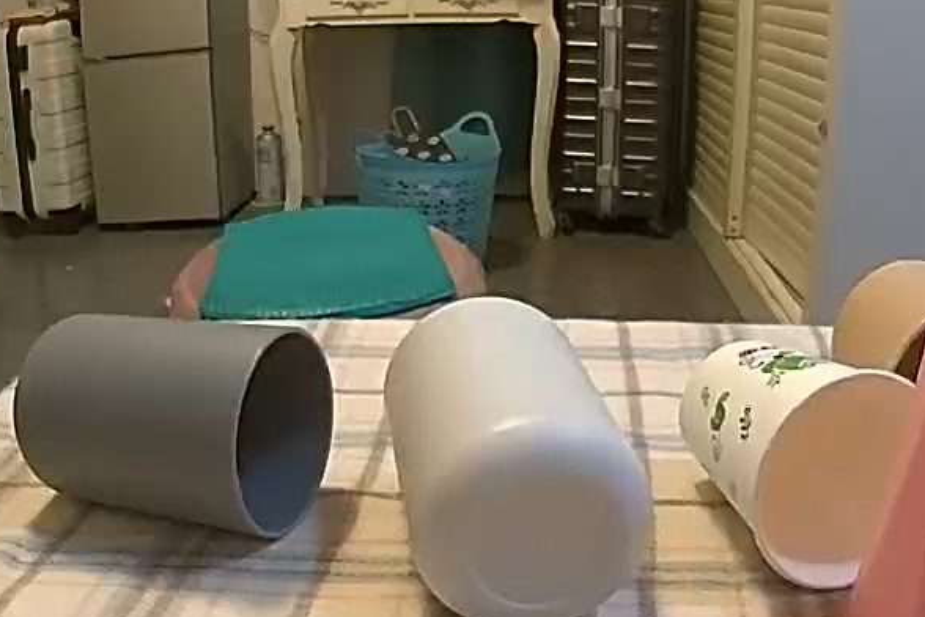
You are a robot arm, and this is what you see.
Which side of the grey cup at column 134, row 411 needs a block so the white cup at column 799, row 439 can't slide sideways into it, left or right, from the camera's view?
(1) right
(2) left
(1)
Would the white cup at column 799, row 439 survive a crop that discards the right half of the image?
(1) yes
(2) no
(2)
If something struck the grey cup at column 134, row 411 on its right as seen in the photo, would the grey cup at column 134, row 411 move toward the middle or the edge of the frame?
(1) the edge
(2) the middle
(1)
